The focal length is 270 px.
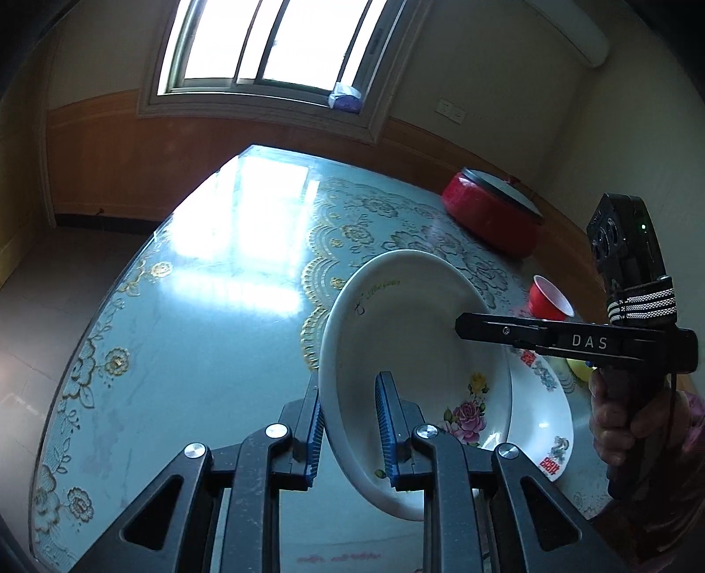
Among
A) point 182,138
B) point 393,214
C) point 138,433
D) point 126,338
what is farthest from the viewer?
point 182,138

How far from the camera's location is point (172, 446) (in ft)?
0.449

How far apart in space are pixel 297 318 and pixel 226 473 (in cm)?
20.2

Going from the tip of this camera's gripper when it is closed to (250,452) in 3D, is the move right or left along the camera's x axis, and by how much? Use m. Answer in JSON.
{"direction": "left", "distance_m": 0.028}

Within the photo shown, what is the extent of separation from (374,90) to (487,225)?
3.232 feet

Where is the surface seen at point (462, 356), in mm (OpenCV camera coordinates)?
(77, 34, 171)

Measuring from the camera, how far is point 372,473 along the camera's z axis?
0.325 feet

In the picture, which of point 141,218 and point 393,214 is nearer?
point 393,214

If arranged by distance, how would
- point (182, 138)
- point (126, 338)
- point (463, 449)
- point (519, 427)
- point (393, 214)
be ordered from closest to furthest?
1. point (463, 449)
2. point (126, 338)
3. point (519, 427)
4. point (393, 214)
5. point (182, 138)

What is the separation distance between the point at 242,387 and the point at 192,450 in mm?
136

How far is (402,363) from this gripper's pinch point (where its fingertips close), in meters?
0.034

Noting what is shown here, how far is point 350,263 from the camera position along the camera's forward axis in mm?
356

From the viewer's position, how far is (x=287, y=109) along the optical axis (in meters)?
1.064

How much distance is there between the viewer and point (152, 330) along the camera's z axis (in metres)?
0.191

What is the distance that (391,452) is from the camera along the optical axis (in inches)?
2.84

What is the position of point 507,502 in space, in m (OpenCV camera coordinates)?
(0.039, 0.049, 0.045)

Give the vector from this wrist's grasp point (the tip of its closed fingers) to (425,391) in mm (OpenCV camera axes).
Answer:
(45, 16, 22)

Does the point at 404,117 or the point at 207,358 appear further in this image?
the point at 404,117

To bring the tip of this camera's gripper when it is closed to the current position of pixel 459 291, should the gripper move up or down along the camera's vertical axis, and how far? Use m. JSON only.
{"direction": "up", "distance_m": 0.044}

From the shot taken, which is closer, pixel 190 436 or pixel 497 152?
pixel 190 436

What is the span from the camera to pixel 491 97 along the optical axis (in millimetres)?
1011

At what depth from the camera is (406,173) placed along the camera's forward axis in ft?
4.425

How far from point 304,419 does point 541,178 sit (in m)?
2.036

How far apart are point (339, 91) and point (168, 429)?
57.45 inches

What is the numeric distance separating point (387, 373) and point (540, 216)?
74.4 cm

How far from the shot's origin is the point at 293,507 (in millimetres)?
138

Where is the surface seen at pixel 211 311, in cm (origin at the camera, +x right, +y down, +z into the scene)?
(-13.1, 0.5, 22.9)
